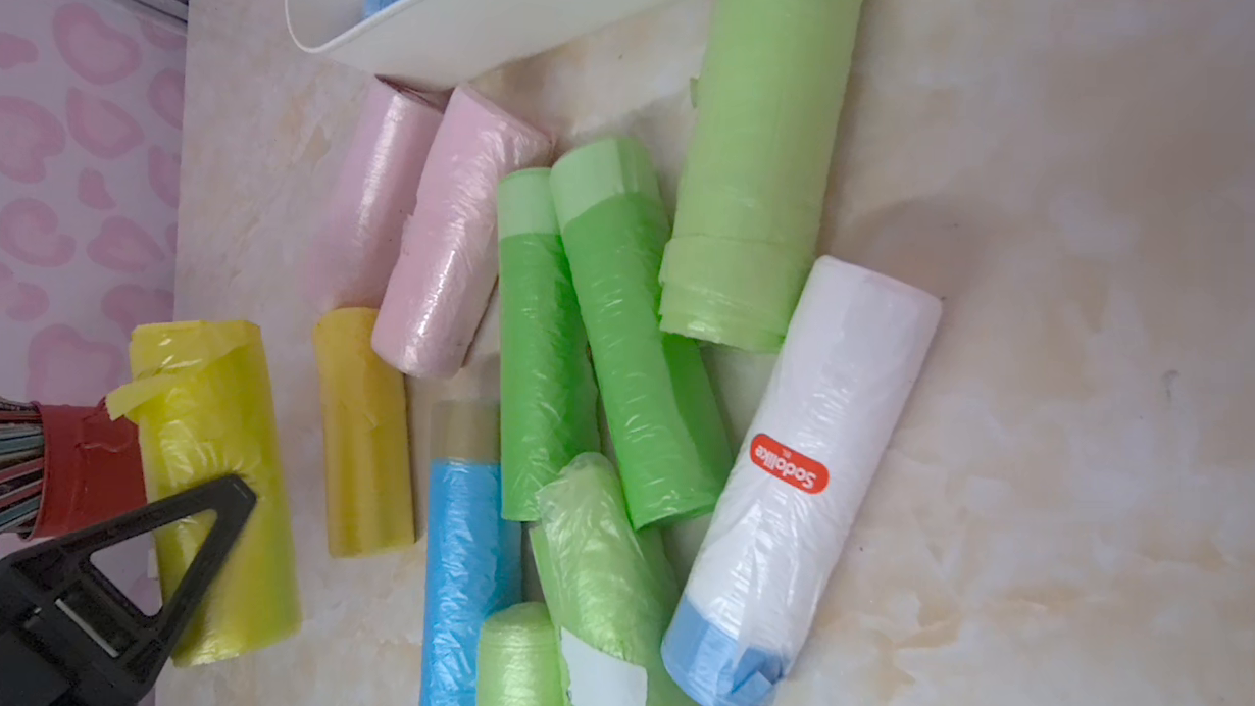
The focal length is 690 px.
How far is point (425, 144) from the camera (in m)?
0.37
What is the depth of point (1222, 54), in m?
0.19
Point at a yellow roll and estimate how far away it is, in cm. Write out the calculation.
Position in the image: (366, 434)
Opposite edges: (324, 434), (407, 428)
Span in pixels = √((407 − 324)² + (434 − 428)²) = 83 px
Physical span ≈ 4.4 cm
Depth = focal length × physical span / span in pixels = 690 × 4.4 / 83 = 36.6 cm
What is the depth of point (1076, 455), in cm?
20.7
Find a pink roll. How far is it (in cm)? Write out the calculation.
Position in the image: (489, 145)
Opposite edges: (399, 368), (506, 112)
Span in pixels = √((506 − 399)² + (368 − 112)²) = 277 px
Physical span ≈ 12.8 cm
Depth = focal length × physical span / span in pixels = 690 × 12.8 / 277 = 31.9 cm
